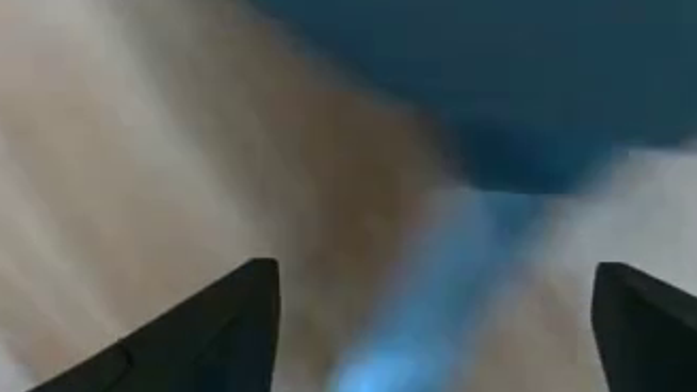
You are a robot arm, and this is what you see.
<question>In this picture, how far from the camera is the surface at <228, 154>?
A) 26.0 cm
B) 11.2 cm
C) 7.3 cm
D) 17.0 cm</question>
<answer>B</answer>
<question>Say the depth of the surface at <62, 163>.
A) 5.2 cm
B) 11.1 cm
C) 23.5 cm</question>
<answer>B</answer>
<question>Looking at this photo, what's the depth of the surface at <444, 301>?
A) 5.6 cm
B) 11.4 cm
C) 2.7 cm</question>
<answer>B</answer>
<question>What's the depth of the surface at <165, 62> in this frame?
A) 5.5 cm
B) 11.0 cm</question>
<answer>B</answer>
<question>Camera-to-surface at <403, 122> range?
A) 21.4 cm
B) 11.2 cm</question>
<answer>B</answer>
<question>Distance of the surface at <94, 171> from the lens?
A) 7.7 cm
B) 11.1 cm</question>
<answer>B</answer>
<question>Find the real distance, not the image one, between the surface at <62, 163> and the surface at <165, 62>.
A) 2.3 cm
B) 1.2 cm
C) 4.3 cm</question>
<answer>A</answer>
